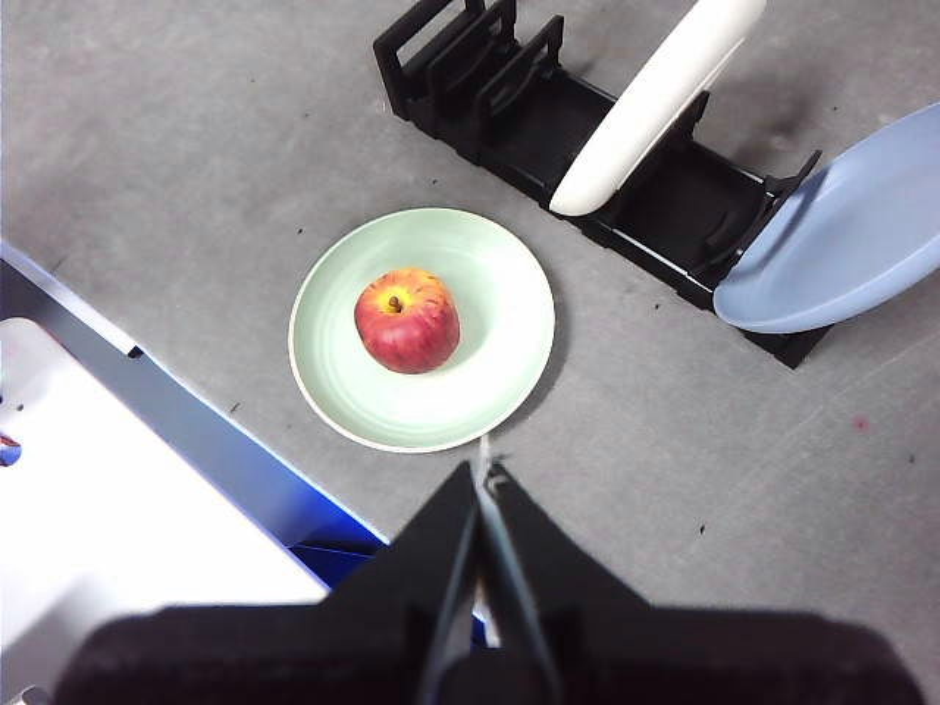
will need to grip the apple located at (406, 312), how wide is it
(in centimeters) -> 6.7 centimeters
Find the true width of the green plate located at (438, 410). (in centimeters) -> 19.8 centimeters
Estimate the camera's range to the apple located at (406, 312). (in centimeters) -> 44.7 centimeters
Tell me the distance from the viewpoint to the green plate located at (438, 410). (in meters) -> 0.484 meters
